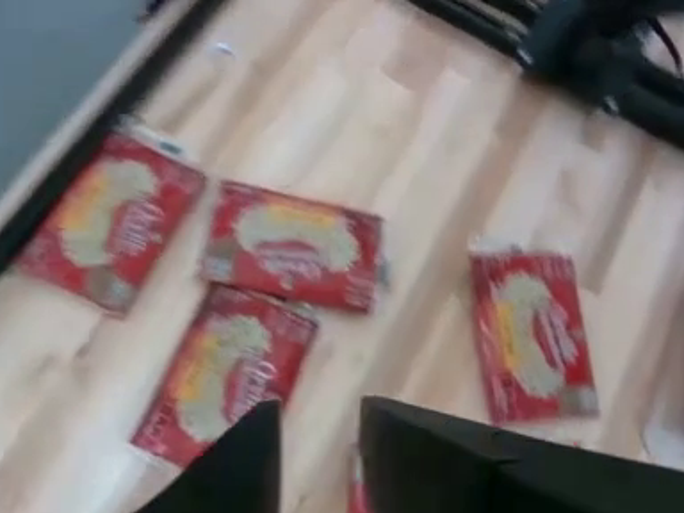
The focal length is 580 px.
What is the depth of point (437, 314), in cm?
55.6
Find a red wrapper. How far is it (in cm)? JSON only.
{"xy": [293, 248], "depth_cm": 54.5}
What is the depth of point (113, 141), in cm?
56.9
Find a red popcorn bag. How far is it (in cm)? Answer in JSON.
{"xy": [95, 248], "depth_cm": 52.6}
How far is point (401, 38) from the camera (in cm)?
66.1
